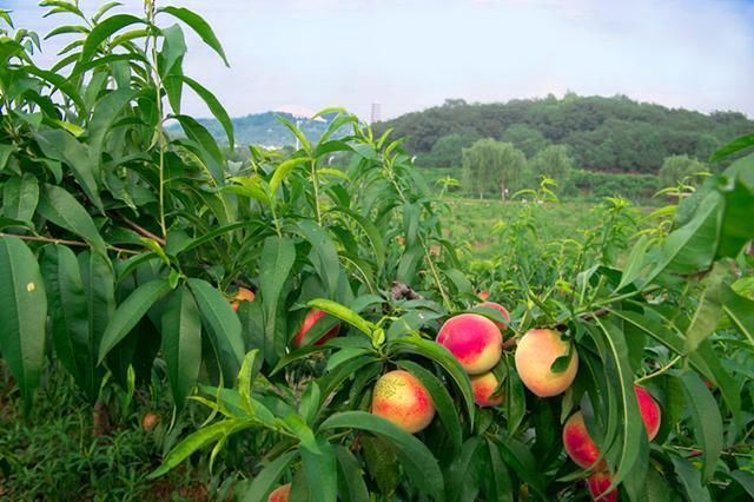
### how far is it the thin twig at <143, 230> to the green leaf at <620, 396>
(1) 94.4 inches (2) 44.7 inches (3) 10.0 inches (4) 21.1 inches
4

### Please tell me the depth of the ripe peach at <542, 361> as seen from the camera.
(1) 34.1 inches (2) 74.1 inches (3) 15.7 inches
1

### Estimate how far the ripe peach at <542, 361> lies from the spot at <483, 324> in the physical scene.
(1) 4.4 inches (2) 2.8 inches
2

### What's the depth to the spot at <483, 324>?
(1) 35.0 inches (2) 66.8 inches (3) 127.5 inches (4) 243.5 inches
1

### does the green leaf at <620, 396> sit further than 20 inches away from the lens
(1) Yes (2) No
1

